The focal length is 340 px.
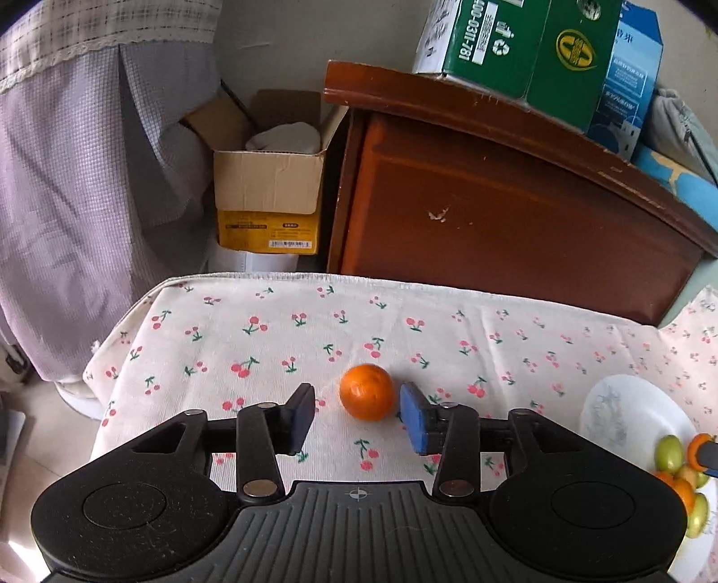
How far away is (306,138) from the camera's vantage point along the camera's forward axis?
0.453 m

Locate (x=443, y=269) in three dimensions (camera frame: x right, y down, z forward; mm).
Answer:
(70, -34, 277)

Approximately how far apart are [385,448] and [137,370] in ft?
0.520

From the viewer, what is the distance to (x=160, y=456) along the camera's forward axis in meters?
0.064

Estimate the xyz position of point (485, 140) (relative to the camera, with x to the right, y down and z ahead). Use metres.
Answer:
(0.087, -0.117, 0.198)

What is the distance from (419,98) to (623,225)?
0.746ft

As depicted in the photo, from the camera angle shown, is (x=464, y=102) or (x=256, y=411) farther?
(x=464, y=102)

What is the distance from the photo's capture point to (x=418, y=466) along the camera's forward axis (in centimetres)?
17.0

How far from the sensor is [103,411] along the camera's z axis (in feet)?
1.356

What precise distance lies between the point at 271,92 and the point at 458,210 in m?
0.488

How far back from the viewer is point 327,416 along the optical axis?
18.4 centimetres

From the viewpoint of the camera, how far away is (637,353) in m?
0.280

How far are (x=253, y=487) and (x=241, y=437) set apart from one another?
2.3 cm

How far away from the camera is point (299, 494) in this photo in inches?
2.31

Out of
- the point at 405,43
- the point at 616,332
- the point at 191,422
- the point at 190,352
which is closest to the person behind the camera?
the point at 191,422

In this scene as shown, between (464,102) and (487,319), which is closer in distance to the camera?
(464,102)

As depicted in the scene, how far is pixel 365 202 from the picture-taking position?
9.34 inches
